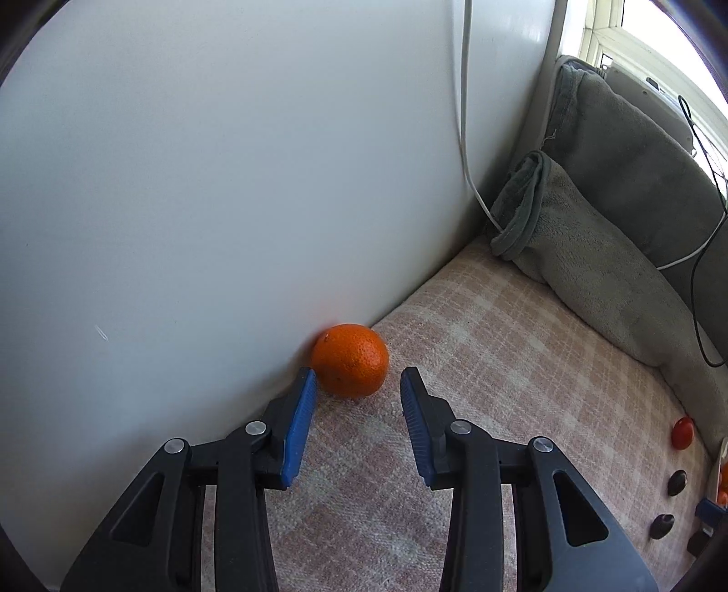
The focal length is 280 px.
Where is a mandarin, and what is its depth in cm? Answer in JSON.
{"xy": [349, 360], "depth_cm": 11.3}
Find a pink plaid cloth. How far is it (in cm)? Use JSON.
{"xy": [523, 364], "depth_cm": 15.3}
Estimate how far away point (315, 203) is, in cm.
7.5
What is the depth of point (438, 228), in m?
0.166
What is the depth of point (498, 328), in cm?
17.0
